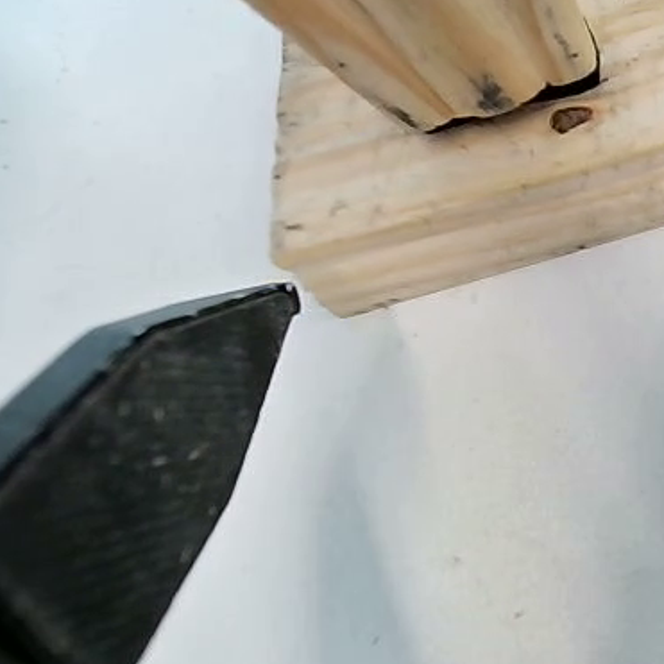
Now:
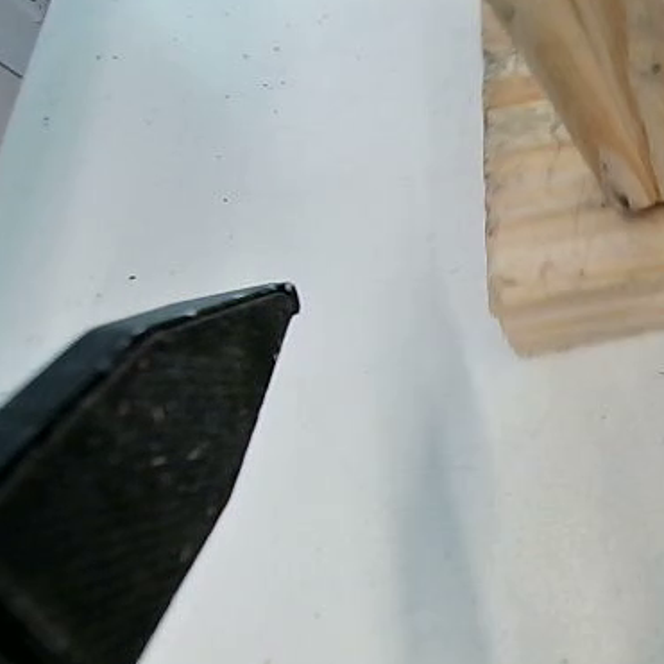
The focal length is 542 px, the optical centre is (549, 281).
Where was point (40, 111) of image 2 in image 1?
out of view
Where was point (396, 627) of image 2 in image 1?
out of view
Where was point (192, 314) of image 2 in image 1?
on the gripper
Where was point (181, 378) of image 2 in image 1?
on the gripper
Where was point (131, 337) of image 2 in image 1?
on the gripper
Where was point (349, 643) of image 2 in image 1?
out of view
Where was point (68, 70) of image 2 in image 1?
out of view
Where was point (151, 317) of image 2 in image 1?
on the gripper
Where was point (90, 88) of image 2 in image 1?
out of view
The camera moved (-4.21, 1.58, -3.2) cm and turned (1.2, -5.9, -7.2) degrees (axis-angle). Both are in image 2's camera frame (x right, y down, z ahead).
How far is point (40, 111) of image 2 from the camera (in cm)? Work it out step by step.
In image 1: out of view, so can't triangulate
Estimated depth ≈ 25.0 cm
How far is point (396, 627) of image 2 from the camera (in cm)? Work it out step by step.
In image 1: out of view, so can't triangulate
Estimated depth ≈ 11.8 cm
